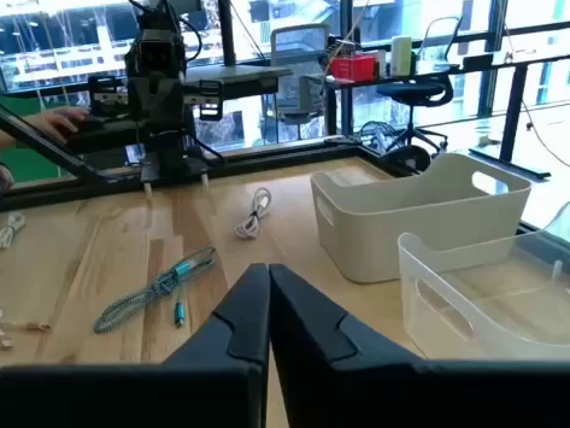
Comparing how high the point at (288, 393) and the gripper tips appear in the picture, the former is lower.
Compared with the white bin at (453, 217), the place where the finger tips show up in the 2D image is lower.
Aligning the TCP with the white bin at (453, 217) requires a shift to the right.
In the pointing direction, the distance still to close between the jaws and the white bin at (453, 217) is 241 mm.
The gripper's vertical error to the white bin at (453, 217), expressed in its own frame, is 77 mm down.
